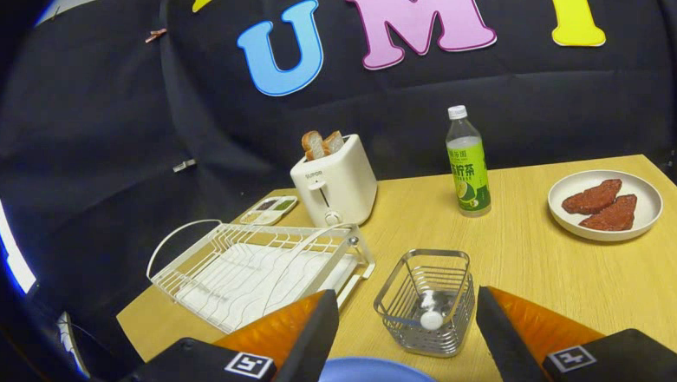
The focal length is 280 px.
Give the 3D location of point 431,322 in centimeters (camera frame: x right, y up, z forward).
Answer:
(7.1, -12.9, 20.6)

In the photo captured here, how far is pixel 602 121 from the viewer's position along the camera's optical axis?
0.46m

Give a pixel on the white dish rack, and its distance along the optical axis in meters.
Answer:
[255,270], 0.518 meters

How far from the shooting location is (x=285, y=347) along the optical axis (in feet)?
0.31

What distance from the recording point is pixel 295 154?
91.1 cm

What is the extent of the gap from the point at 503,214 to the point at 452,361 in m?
0.30

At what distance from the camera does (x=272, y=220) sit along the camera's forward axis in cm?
71.8

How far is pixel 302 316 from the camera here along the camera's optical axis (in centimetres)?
12.1

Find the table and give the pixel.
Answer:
[652, 283]

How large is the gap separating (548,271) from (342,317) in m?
0.28

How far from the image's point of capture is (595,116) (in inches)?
18.20

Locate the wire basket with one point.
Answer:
(427, 301)

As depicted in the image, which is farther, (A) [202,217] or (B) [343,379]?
(A) [202,217]

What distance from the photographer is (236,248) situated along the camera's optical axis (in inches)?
24.76

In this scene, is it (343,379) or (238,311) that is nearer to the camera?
(343,379)

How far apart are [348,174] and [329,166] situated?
4.2 centimetres

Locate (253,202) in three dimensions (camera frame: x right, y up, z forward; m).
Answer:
(-0.353, -0.056, 1.135)

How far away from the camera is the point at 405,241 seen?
46.5 centimetres

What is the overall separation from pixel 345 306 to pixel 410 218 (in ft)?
0.78

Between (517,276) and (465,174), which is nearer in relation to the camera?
(517,276)
